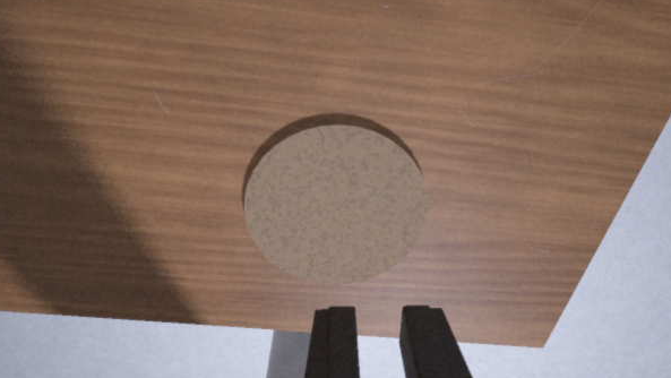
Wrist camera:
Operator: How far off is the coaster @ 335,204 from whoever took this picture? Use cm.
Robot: Roughly 18.0 centimetres.
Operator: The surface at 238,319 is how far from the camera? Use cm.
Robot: Roughly 22.0 centimetres.
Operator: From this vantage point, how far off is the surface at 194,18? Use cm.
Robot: Roughly 14.5 centimetres.
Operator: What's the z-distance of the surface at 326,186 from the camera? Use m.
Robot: Roughly 0.176 metres.
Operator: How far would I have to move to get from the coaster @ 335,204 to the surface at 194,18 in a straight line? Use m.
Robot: Roughly 0.103 metres.
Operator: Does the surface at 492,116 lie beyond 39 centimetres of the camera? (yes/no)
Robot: No.
